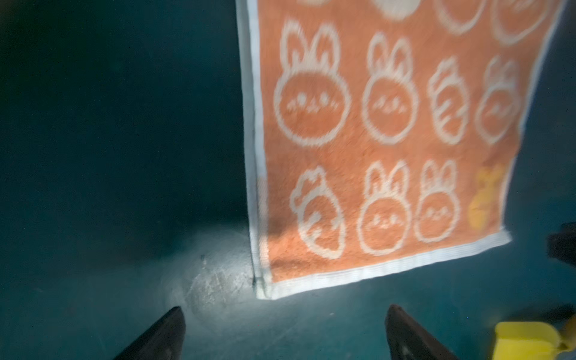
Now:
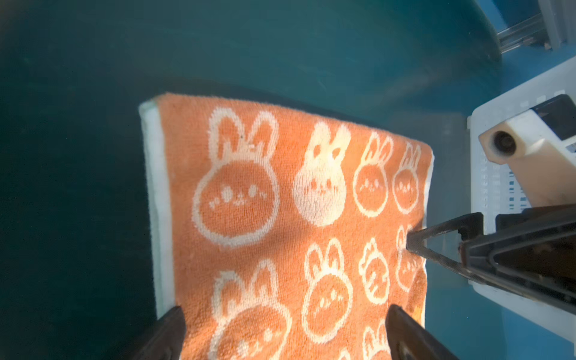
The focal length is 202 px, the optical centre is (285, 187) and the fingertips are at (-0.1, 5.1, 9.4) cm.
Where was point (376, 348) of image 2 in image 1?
[437, 187]
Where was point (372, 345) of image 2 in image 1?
[433, 182]
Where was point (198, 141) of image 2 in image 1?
out of view
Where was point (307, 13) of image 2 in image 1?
out of view
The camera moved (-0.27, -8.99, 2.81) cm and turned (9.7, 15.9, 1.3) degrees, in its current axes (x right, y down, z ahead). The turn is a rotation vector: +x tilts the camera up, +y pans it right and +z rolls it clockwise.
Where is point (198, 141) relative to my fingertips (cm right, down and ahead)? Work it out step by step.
In image 1: out of view, so can't triangulate
Depth by eye ≈ 9.4 cm
Right of the camera ≈ -4.1 cm
Down from the camera ≈ -2.0 cm
Offset = (right, down, depth) − fingertips = (-4.1, -2.0, 9.4) − (-0.1, 5.1, 9.4) = (-4.0, -7.1, 0.0) cm
Would the fingertips close on that exact spot? no
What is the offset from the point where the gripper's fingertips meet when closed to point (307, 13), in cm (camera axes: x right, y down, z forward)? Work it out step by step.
In image 1: out of view, so can't triangulate
Depth by eye ≈ 13.7 cm
Right of the camera ≈ 1.5 cm
Down from the camera ≈ -11.1 cm
Offset = (right, down, depth) − fingertips = (1.5, -11.1, 13.7) − (-0.1, 5.1, 9.4) = (1.6, -16.2, 4.3) cm
Would the fingertips close on that exact spot? no
